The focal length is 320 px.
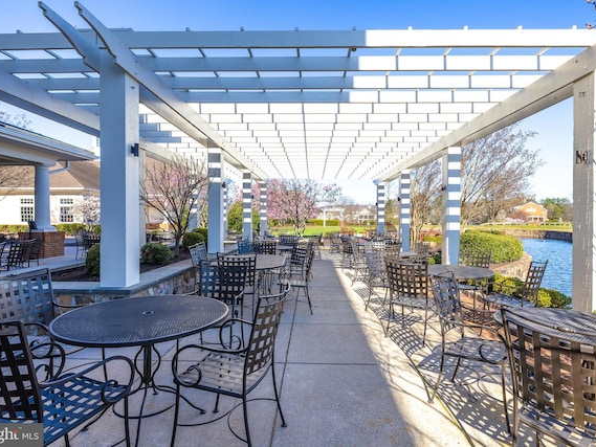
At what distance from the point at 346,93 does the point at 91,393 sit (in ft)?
20.4

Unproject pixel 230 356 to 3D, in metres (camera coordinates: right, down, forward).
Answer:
(-0.54, 1.08, 2.65)

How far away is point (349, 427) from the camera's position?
2257 mm

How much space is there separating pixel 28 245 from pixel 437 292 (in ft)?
25.1

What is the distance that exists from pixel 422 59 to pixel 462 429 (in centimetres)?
506

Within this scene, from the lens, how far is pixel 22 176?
1650cm

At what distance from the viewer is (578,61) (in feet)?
14.6

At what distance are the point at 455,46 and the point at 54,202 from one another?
24989 mm

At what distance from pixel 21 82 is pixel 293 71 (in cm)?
485

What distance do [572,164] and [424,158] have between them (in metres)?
5.79

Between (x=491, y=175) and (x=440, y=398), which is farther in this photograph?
(x=491, y=175)

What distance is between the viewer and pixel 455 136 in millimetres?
8080

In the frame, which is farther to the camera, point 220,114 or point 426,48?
point 220,114

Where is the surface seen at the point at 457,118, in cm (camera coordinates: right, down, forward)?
(367, -241, 734)

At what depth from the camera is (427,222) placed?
52.8 ft

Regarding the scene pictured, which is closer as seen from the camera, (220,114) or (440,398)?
(440,398)

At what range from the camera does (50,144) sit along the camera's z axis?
28.7 feet

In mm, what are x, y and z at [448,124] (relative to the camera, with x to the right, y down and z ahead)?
(3721, -2451, 7868)

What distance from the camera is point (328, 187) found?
18.1 meters

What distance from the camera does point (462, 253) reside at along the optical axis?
6.52m

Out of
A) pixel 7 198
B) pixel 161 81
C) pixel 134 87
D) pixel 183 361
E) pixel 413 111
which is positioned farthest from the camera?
pixel 7 198

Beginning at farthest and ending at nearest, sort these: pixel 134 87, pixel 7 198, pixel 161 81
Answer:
pixel 7 198 → pixel 161 81 → pixel 134 87

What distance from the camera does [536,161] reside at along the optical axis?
1079 centimetres
